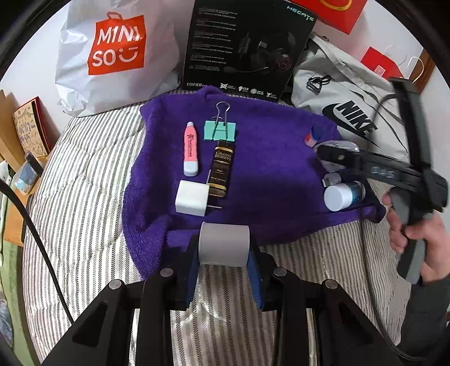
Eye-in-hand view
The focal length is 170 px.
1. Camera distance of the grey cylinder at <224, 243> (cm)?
The camera is 10.4 centimetres from the grey cylinder at <224, 243>.
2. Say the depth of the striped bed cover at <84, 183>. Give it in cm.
Somewhere near 16.8 centimetres.
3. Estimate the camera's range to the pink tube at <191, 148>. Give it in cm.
I'd estimate 19.9 centimetres.
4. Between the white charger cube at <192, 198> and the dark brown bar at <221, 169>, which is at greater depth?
Probably the dark brown bar.
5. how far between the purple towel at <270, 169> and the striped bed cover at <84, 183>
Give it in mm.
Straight line: 246 millimetres.
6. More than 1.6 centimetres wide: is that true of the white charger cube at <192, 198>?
yes
